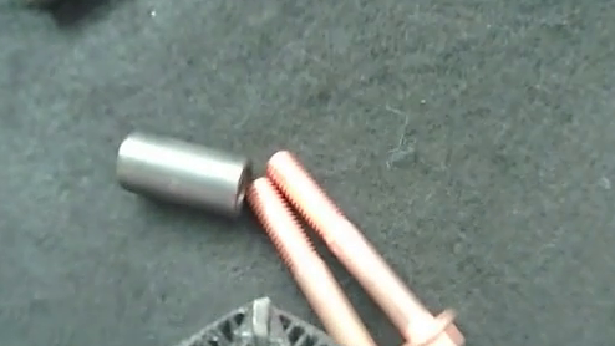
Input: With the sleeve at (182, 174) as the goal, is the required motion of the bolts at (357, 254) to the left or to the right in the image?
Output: left
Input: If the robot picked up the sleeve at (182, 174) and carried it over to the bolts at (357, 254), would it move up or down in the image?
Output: down
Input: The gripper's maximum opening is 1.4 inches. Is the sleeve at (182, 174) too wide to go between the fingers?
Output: no
